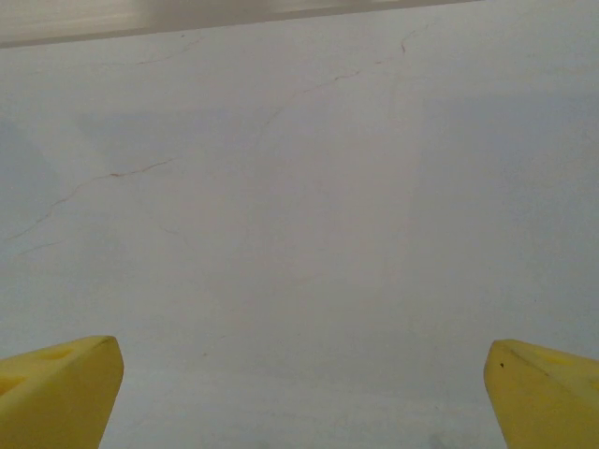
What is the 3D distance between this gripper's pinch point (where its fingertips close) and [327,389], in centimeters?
6.9

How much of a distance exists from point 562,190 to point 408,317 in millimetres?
113

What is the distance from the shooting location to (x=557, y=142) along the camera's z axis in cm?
21.5

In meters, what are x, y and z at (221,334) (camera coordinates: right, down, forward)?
(-0.037, 0.053, 0.176)

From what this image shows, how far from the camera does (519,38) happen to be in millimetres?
288

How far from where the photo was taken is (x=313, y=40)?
1.118 ft

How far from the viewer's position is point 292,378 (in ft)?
0.52

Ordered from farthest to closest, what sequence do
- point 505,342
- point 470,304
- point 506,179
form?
point 506,179, point 470,304, point 505,342

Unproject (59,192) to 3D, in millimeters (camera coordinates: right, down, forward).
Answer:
(-173, -23, 264)

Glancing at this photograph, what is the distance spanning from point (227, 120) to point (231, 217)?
10.0cm

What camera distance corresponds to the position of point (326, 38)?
339 mm

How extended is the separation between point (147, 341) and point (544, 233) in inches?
7.99

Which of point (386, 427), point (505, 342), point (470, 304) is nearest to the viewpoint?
point (505, 342)

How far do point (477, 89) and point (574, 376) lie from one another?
23.7cm

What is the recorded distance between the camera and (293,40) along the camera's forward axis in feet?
1.14

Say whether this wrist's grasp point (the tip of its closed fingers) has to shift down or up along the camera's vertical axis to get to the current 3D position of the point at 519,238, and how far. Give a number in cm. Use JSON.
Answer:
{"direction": "up", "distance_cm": 2.7}

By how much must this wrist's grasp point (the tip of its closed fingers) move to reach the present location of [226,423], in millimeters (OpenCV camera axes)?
(-31, 49, 57)

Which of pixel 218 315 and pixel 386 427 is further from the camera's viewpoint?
pixel 218 315

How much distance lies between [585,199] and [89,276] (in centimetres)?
27.4

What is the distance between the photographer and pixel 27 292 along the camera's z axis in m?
0.21

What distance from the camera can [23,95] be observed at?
0.37 meters

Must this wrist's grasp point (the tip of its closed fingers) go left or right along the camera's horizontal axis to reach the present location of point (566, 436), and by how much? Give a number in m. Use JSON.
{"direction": "right", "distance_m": 0.048}

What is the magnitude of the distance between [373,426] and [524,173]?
0.16m

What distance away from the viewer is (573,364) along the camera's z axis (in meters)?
0.08

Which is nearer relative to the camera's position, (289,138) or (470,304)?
(470,304)

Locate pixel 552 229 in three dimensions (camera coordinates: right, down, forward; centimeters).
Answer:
(12.7, 0.3, 18.1)

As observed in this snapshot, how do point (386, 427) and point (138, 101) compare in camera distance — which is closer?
point (386, 427)
